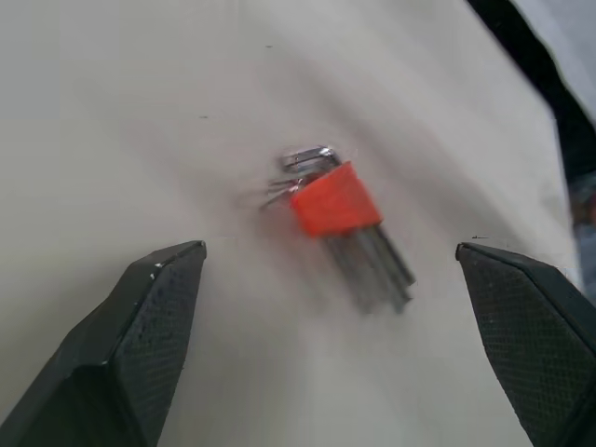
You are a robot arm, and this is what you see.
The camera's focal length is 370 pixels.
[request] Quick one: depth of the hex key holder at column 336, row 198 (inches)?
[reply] Approx. 4.4 in.
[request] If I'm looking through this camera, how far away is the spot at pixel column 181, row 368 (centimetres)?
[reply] Approx. 8.2 cm.
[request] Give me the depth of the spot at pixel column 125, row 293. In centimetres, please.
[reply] Approx. 6.7 cm.
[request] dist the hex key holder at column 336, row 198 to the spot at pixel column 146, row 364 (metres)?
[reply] Approx. 0.070 m.
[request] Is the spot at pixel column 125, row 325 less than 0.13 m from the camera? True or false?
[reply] True.
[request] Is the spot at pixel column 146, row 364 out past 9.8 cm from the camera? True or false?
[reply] False.
